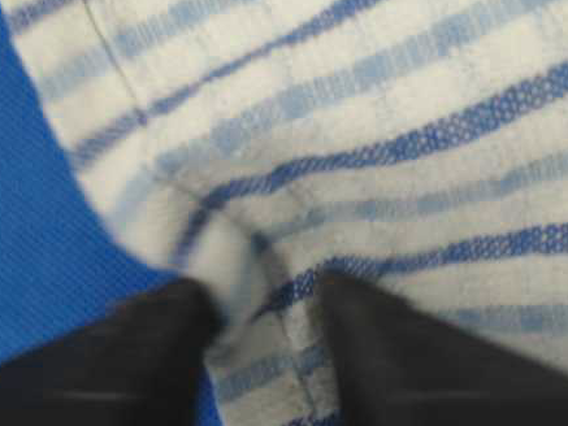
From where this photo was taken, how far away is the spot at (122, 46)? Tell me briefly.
Roughly 18.3 cm from the viewpoint.
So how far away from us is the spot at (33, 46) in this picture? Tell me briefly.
18.5 cm from the camera.
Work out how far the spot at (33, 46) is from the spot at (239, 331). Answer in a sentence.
My estimate is 7.7 cm.
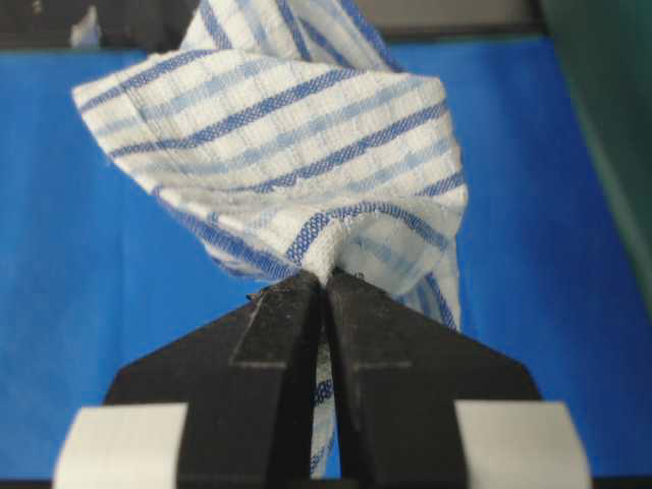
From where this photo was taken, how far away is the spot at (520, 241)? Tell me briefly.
Roughly 53.3 cm from the viewpoint.
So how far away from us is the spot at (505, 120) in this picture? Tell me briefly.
59.0 cm from the camera.
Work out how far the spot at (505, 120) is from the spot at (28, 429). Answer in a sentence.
My estimate is 45.6 cm.
